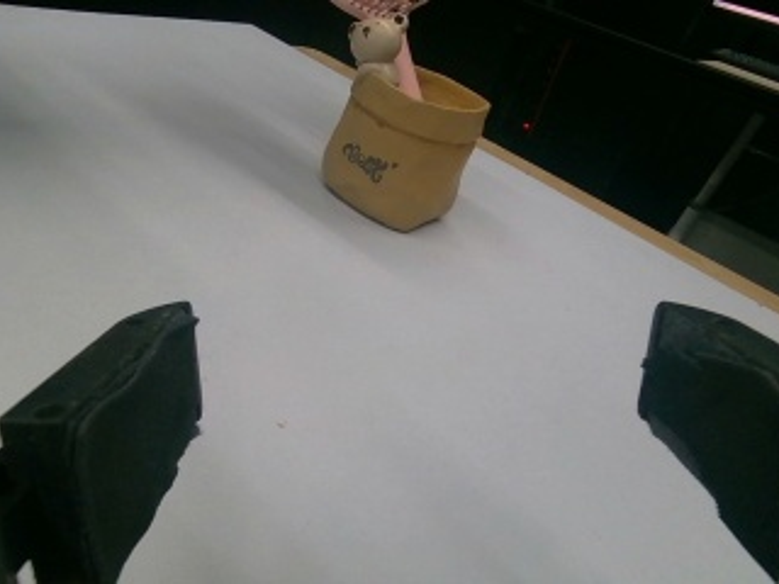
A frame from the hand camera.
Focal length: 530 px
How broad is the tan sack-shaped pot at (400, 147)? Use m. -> About 0.074 m.
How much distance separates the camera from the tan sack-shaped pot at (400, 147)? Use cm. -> It's 28.5 cm away.
